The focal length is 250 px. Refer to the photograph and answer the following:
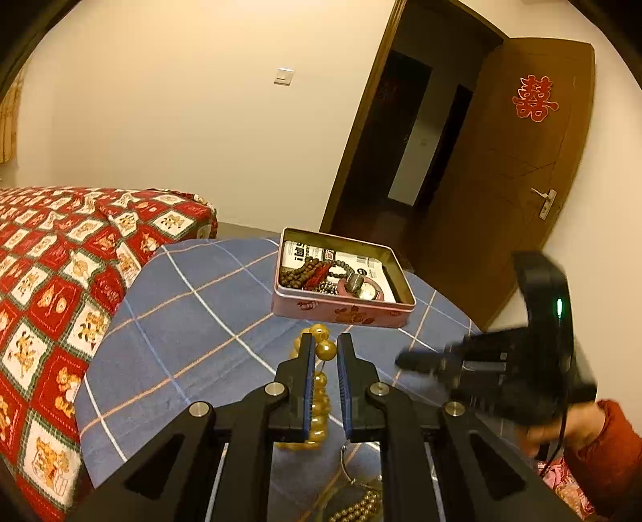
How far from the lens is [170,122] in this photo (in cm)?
99.5

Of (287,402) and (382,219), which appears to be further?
(382,219)

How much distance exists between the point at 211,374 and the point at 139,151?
156.4 centimetres

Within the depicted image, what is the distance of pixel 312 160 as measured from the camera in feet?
4.18

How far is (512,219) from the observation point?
37.19 inches

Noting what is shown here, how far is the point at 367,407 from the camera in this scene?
7.1 centimetres

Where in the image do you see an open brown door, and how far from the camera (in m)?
(502, 181), 1.003 m

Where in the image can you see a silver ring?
(347, 462)

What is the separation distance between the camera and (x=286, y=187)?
1.36 meters

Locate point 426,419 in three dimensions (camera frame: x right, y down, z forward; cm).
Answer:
(3.2, 4.4, 6.3)

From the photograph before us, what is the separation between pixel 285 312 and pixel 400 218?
115.79 inches

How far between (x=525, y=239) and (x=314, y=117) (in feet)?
4.05

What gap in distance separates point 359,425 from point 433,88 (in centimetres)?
347.1

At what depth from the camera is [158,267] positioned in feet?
0.95

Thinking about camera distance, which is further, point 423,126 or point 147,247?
point 423,126

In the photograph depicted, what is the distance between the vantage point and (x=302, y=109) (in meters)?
1.09

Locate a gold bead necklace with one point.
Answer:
(321,406)

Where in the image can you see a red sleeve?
(602, 446)

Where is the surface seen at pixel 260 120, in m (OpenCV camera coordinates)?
(-0.336, -0.835, 1.098)

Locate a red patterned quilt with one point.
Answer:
(48,281)

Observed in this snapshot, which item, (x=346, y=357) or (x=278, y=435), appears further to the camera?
(x=346, y=357)

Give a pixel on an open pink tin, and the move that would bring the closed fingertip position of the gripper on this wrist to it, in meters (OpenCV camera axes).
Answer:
[341, 313], offset (0.024, 0.013, 0.187)

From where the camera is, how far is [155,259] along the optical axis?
297 millimetres
